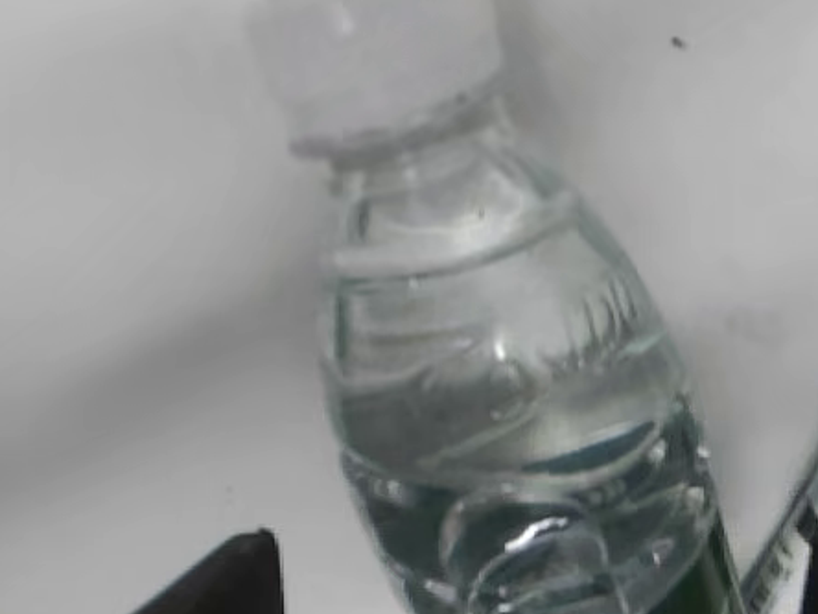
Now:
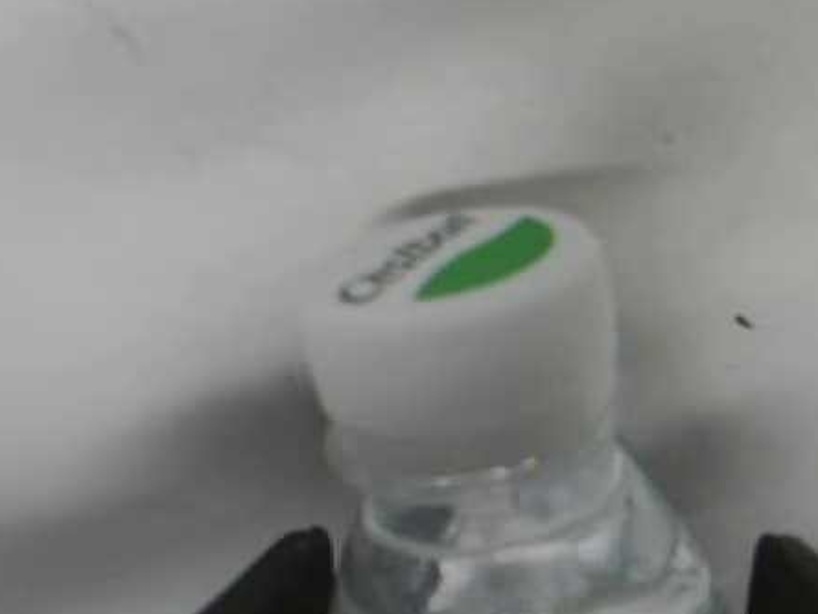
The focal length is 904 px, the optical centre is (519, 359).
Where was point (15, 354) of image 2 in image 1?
[92, 133]
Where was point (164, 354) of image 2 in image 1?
[212, 121]
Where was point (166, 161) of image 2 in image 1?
out of view
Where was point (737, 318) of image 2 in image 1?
[668, 38]
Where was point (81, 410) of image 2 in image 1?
[149, 180]
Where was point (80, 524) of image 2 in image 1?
[154, 288]
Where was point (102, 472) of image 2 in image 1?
[169, 237]
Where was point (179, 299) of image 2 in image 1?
[221, 68]
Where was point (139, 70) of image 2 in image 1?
out of view
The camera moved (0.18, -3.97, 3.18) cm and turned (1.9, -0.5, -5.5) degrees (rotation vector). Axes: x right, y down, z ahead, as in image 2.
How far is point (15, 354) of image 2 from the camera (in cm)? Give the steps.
Same point in image 1: (92, 133)
Lens distortion: small
Without the rotation = (92, 133) rotated by (-1.9, 0.5, 5.5) degrees = (127, 127)
Parallax in y = 127 − 354 = -227 px
Pixels from centre = 127 − 359 = -232 px
Depth = (focal length × move down − pixels from centre × move ahead) / parallax = (904 × (-3.97) − (-232) × 3.18) / (-227) = (-3588.88 − (-737.76)) / (-227) = -2851.12 / (-227) = 12.6 cm
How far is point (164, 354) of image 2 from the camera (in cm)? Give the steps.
Same point in image 1: (212, 121)
Lens distortion: small
Without the rotation = (212, 121) rotated by (-1.9, 0.5, 5.5) degrees = (246, 126)
Parallax in y = 126 − 354 = -228 px
Pixels from centre = 126 − 359 = -233 px
Depth = (focal length × move down − pixels from centre × move ahead) / parallax = (904 × (-3.97) − (-233) × 3.18) / (-228) = (-3588.88 − (-740.94)) / (-228) = -2847.94 / (-228) = 12.5 cm
